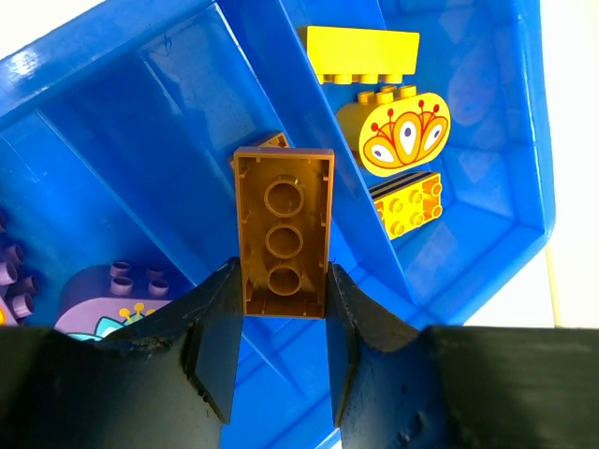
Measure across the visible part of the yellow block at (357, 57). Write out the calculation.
True span ~ 2.5 cm
Opposite edges: (356, 82), (359, 28)
Span in pixels = sqrt((359 - 356)**2 + (82 - 28)**2) = 54 px
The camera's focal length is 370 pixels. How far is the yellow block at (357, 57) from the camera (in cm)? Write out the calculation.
Depth = focal length * true span / span in pixels = 370 * 2.5 / 54 = 17.1 cm
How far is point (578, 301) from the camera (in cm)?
39.1
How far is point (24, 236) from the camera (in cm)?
16.2
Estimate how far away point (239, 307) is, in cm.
12.7
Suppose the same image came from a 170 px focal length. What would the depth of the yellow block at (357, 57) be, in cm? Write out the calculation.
Depth = focal length * true span / span in pixels = 170 * 2.5 / 54 = 7.9 cm
